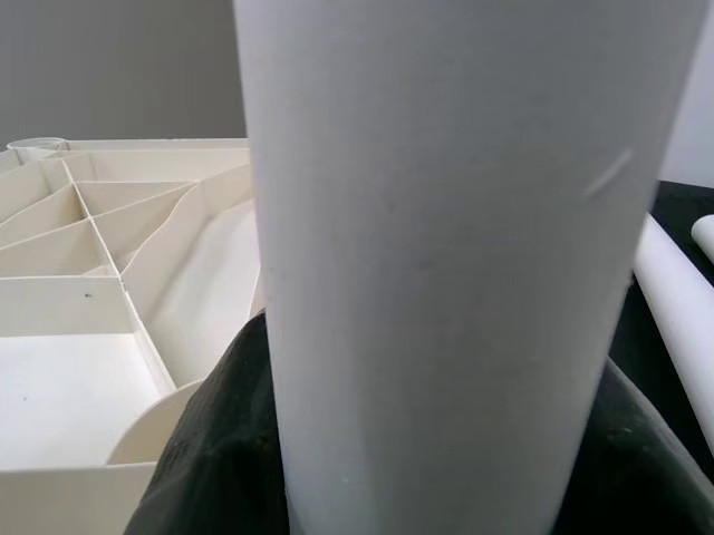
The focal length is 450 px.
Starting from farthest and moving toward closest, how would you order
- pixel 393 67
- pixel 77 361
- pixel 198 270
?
pixel 198 270 > pixel 77 361 > pixel 393 67

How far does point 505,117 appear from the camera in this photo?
0.046 metres

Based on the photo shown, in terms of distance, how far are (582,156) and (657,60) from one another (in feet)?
0.038

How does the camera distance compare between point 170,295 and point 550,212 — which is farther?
point 170,295

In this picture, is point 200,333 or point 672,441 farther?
point 200,333

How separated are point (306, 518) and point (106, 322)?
0.237 m

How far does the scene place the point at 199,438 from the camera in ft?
0.188

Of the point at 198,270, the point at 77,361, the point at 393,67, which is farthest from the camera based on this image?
the point at 198,270

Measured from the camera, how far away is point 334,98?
47 mm

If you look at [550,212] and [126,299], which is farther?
[126,299]

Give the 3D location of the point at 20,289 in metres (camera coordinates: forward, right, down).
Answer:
(0.241, -0.179, 0.014)

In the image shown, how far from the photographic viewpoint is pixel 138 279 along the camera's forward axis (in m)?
0.279

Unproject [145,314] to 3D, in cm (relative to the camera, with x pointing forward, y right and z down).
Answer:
(26.8, -12.4, 3.1)

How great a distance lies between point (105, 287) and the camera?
10.03 inches

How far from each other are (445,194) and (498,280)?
0.012m

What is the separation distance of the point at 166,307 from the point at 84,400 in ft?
0.246

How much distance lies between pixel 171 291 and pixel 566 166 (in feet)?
0.934

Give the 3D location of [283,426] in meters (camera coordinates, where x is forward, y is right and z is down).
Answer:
(0.059, -0.009, 0.021)

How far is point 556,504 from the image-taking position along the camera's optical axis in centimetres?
6.1

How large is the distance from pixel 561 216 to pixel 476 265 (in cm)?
1.1

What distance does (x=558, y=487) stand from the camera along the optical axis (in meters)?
0.060

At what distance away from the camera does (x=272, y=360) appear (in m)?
0.060

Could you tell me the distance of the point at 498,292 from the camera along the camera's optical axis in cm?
5.3
